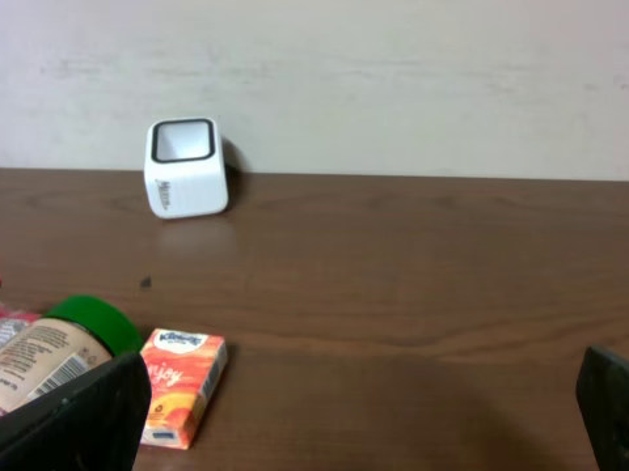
1. As the wrist camera sees it, which direction, right or left, takes the gripper away from contact with the barcode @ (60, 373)?
right
2. The orange box @ (185, 357) gets reached by a sideways scan starting at the image centre if the scan goes which way, right or left?
left
3. With pixel x growing to the right, is the gripper's x-coordinate larger or smaller than the barcode's in the camera image?
larger
